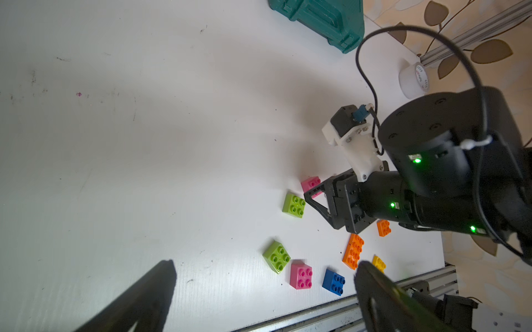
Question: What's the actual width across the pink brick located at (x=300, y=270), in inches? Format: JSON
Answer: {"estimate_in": 1.4}

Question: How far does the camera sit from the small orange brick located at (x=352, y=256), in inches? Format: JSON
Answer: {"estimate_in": 15.1}

